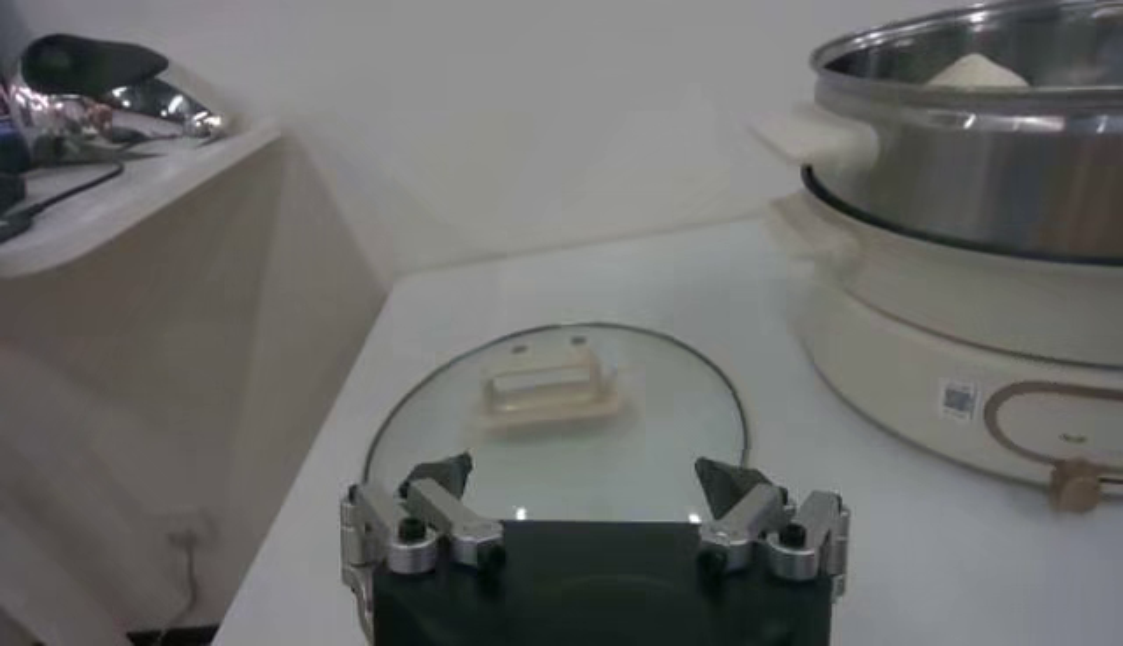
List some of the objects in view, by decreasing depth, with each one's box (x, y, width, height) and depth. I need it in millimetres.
- glass pot lid: [363, 323, 386, 200]; 434 mm
- white electric cooker: [772, 193, 351, 318]; 296 mm
- stainless steel steamer pot: [763, 2, 360, 263]; 243 mm

